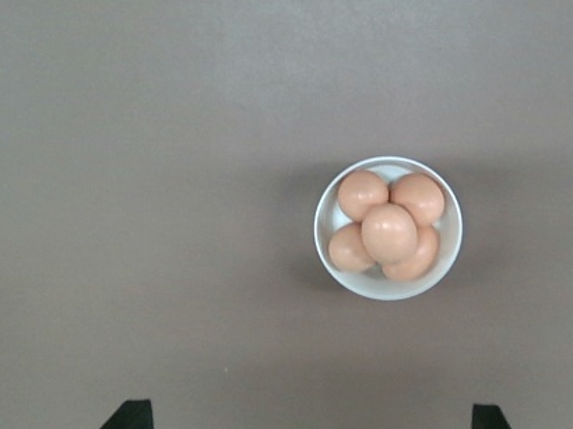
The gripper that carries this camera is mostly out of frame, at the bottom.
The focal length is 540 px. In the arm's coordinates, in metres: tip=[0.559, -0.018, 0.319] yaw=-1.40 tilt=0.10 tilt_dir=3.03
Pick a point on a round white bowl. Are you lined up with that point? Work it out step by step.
Round white bowl: at (320, 231)
Where the gripper would land: (345, 218)
Gap right in the picture ≈ -0.021 m
Gap up in the picture ≈ -0.013 m
Picture right, in the arm's axes = (cos(yaw), sin(yaw)) = (cos(-1.40), sin(-1.40)) = (0.170, -0.985)
Picture up, in the arm's axes = (-sin(yaw), cos(yaw)) = (0.985, 0.170)
Move = gap right × picture right + gap up × picture up = -0.021 × (0.170, -0.985) + (-0.013) × (0.985, 0.170) = (-0.016, 0.018) m
Target = tip + move = (0.559, -0.018) + (-0.016, 0.018) = (0.543, 0.000) m
Length of the move = √((-0.016)² + 0.018²) = 0.024 m
Lined up (within 0.02 m)? 0.024 ≥ 0.02, so no
